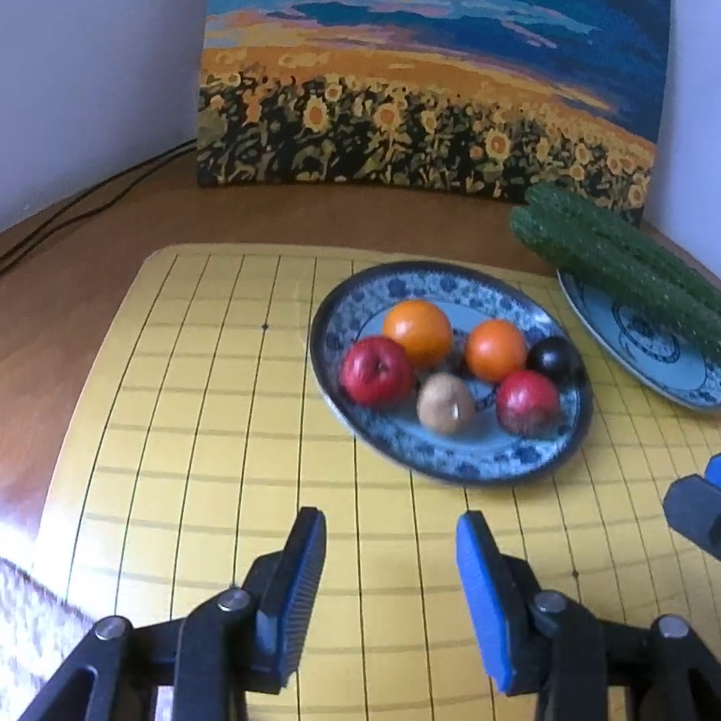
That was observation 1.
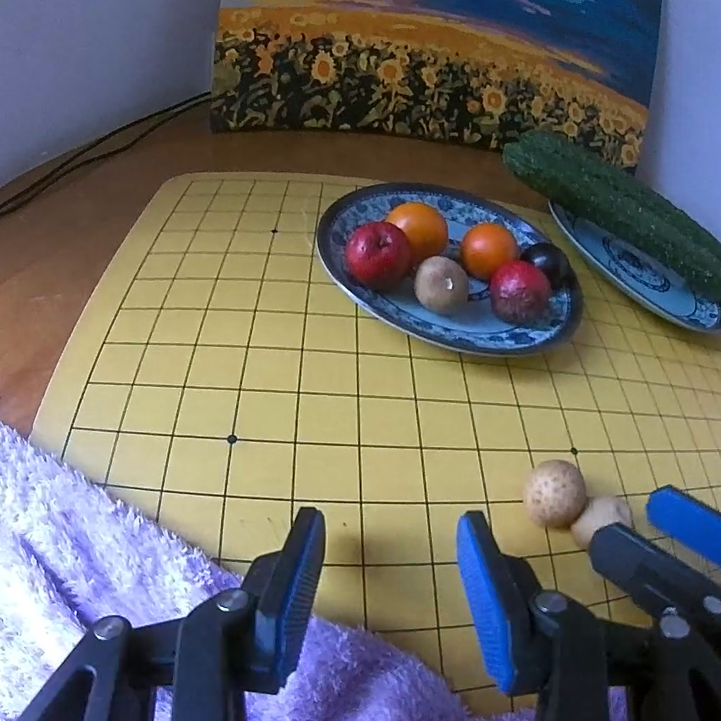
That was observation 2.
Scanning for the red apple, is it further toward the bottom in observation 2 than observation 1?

no

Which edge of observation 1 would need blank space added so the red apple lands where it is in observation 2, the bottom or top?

bottom

